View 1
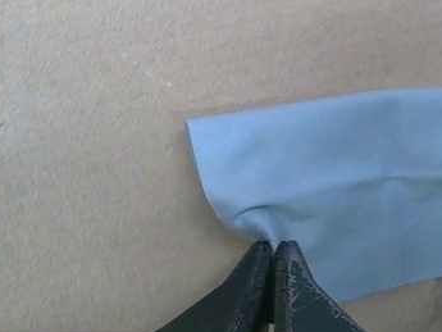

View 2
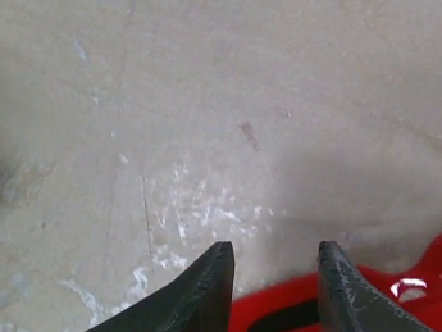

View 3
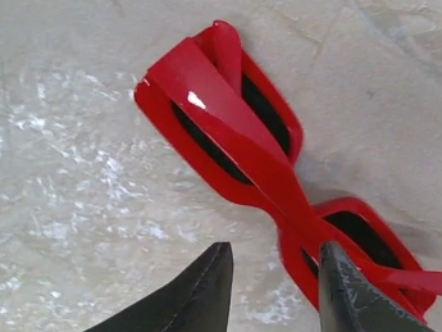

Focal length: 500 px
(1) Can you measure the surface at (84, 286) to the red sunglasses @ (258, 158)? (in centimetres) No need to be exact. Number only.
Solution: 9
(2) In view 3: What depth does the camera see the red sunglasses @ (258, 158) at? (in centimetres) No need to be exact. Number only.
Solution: 18
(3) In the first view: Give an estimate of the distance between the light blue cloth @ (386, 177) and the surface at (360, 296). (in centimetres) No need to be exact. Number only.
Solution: 4
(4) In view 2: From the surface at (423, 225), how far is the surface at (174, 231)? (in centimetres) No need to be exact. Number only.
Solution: 9
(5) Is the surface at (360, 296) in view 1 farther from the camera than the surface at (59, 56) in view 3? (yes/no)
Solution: no
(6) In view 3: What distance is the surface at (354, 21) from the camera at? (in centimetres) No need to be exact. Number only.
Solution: 20
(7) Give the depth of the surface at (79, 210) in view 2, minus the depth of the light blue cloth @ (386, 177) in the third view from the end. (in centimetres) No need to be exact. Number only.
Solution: 4
